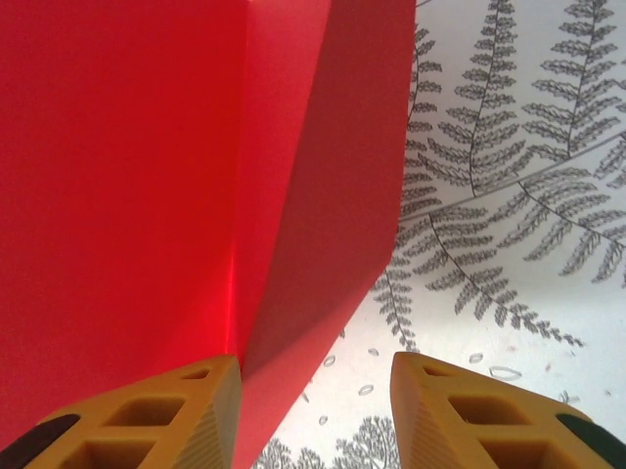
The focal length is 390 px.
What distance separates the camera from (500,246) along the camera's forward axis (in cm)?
10.8

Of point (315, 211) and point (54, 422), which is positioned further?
point (315, 211)

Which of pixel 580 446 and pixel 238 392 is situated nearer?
pixel 580 446

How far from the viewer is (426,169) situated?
0.109 meters

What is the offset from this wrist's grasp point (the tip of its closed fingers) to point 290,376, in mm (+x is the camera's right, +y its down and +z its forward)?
(-8, 12, 30)

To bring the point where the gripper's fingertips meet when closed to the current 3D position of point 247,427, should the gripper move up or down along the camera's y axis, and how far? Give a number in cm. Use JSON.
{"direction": "down", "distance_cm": 2.8}

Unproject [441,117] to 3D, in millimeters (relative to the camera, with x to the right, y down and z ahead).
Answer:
(35, -32, 105)

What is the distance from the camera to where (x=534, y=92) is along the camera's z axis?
9.7cm

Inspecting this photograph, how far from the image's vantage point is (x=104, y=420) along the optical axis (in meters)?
0.064

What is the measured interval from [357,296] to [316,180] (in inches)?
1.91

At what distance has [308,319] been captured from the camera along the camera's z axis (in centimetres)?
11.1

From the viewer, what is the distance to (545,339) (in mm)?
110

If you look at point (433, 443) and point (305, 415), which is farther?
point (305, 415)

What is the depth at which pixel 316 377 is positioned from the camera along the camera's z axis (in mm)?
134

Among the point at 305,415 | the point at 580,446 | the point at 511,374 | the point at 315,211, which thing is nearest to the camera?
the point at 580,446

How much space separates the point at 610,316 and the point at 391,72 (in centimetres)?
8.8

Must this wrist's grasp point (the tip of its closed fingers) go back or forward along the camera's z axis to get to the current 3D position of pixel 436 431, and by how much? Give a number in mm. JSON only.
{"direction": "back", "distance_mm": 30}

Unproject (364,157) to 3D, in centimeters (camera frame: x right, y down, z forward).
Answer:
(1.2, -1.9, 9.6)

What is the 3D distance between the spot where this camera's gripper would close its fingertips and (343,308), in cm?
3.0

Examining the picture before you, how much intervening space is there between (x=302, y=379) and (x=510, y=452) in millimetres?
81

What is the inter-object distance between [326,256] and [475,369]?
61 millimetres

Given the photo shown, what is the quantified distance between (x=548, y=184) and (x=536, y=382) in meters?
0.059

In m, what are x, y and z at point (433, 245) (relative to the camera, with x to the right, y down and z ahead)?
(0.035, 0.004, 0.113)

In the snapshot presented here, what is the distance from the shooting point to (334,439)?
13.8cm

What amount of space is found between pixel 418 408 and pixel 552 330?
6.0cm

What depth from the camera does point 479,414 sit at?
0.074 m

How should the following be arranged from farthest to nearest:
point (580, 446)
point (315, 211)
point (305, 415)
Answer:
1. point (305, 415)
2. point (315, 211)
3. point (580, 446)
